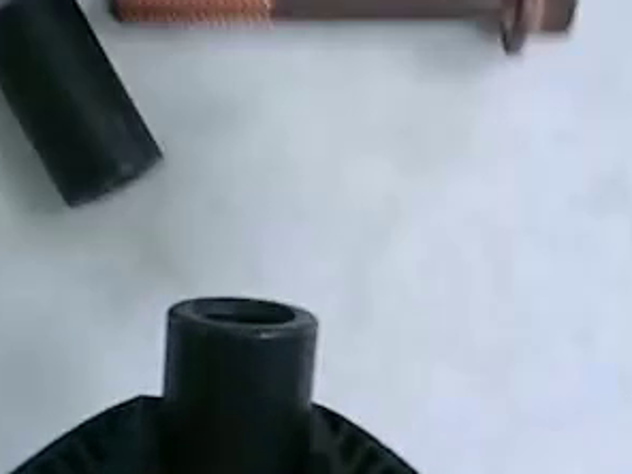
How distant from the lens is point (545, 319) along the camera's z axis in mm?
169

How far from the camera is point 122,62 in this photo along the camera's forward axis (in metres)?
0.17

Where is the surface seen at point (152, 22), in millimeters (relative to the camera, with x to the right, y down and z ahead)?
(-28, -36, 164)

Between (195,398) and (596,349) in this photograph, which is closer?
(195,398)

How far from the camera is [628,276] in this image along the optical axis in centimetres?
16.9

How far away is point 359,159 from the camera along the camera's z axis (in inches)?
6.63

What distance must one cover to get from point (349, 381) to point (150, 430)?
0.165 feet

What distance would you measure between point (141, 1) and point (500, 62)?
2.43 inches

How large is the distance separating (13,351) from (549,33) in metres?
0.10

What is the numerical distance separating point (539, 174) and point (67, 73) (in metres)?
0.08

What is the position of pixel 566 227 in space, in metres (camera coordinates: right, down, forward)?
(0.043, -0.002, 0.169)

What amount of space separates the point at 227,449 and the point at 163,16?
0.08 m

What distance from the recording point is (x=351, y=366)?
16.8cm

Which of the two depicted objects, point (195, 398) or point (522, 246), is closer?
point (195, 398)

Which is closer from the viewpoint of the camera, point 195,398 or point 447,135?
point 195,398

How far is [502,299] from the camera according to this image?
0.17 metres

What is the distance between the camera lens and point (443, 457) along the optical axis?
0.552ft

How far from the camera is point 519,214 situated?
16.9 centimetres

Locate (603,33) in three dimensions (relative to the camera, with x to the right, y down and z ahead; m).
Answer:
(0.049, -0.035, 0.170)

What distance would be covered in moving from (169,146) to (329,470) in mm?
71

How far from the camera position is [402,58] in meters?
0.17
